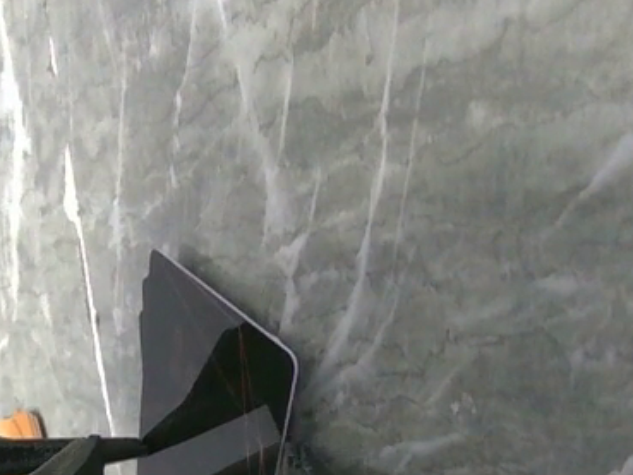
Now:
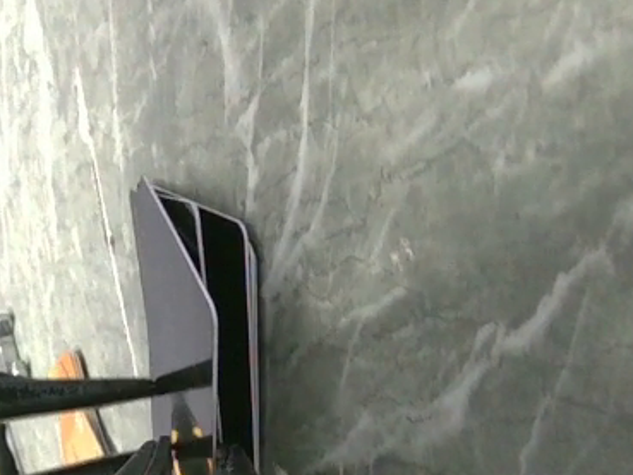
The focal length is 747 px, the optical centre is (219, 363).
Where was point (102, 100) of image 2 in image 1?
[99, 187]
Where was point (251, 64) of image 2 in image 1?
[301, 205]
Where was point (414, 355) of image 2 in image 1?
out of view
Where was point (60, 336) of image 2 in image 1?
[11, 393]
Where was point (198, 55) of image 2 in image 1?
[234, 180]
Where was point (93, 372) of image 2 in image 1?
[54, 434]
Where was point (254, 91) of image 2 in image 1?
[302, 230]
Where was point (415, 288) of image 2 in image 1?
[475, 438]
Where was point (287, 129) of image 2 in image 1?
[339, 271]
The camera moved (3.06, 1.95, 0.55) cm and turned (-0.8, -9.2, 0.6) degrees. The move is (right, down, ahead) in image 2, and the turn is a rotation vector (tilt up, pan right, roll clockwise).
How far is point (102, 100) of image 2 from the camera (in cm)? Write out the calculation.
In image 1: (99, 187)
Lens distortion: small
Without the rotation = (99, 187) rotated by (0.8, 9.2, -0.6) degrees = (218, 179)
Disparity in x = 218 - 102 = 116 px
Pixels from centre = 218 - 219 = -1 px
Depth = (focal length * move right - pixels from centre * move ahead) / disparity = (747 * 3.06 - (-1) * 0.55) / 116 = (2285.82 - (-0.55)) / 116 = 2286.37 / 116 = 19.7 cm
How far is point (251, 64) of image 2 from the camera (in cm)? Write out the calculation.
In image 1: (301, 205)
Lens distortion: small
Without the rotation = (301, 205) rotated by (0.8, 9.2, -0.6) degrees = (424, 187)
Disparity in x = 424 - 251 = 173 px
Pixels from centre = 424 - 219 = 205 px
Depth = (focal length * move right - pixels from centre * move ahead) / disparity = (747 * 3.06 - 205 * 0.55) / 173 = (2285.82 - 112.75) / 173 = 2173.07 / 173 = 12.6 cm
